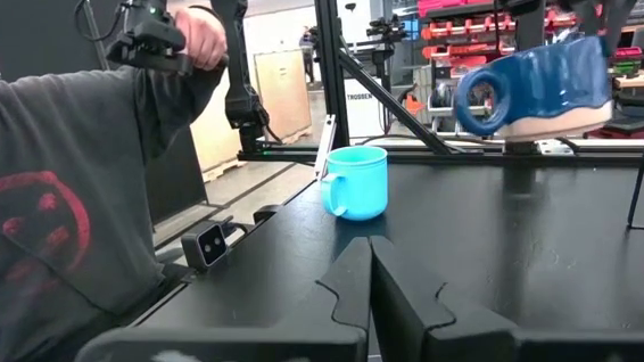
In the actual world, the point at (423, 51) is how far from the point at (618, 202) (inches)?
86.3 in

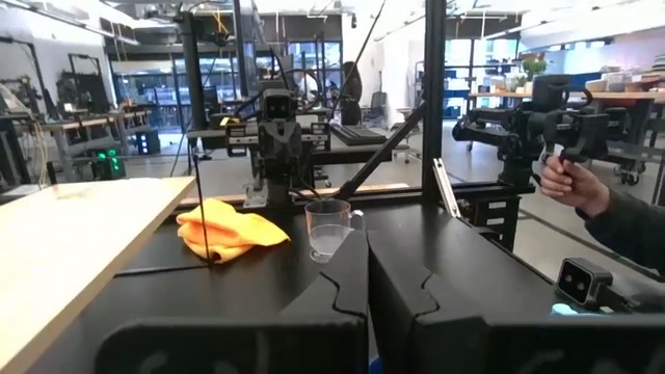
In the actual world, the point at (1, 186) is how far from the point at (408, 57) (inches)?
190.9 in

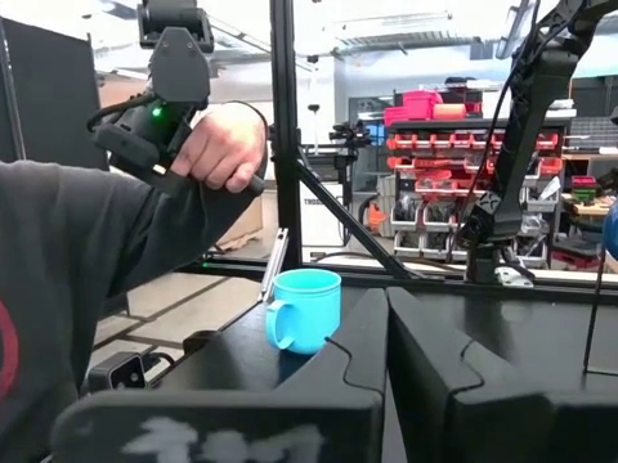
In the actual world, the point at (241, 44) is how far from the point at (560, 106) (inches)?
139.9 in

